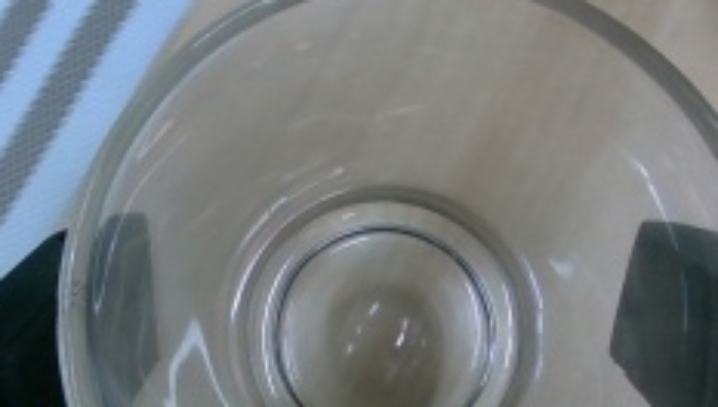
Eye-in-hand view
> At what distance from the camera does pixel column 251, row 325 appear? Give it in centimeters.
14.4 centimeters
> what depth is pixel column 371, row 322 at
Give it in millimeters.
144 millimeters
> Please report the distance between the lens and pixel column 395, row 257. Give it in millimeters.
145 millimeters
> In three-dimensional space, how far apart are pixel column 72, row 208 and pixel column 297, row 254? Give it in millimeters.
74 millimeters
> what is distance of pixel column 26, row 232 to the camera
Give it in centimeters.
17.9 centimeters
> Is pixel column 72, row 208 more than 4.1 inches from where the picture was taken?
Yes
